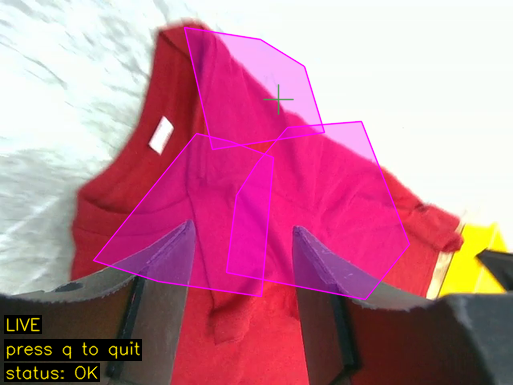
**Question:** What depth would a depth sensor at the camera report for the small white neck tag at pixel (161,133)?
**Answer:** 263 mm

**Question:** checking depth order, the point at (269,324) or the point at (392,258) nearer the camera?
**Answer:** the point at (269,324)

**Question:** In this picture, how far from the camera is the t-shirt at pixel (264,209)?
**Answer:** 339 mm

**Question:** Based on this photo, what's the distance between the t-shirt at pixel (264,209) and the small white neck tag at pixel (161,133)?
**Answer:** 135 mm

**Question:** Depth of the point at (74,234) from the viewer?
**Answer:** 233 mm

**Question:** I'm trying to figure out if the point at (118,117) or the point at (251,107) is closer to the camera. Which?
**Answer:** the point at (118,117)

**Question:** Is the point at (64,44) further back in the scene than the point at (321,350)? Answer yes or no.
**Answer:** yes

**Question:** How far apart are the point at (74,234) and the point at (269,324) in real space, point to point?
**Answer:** 240 mm

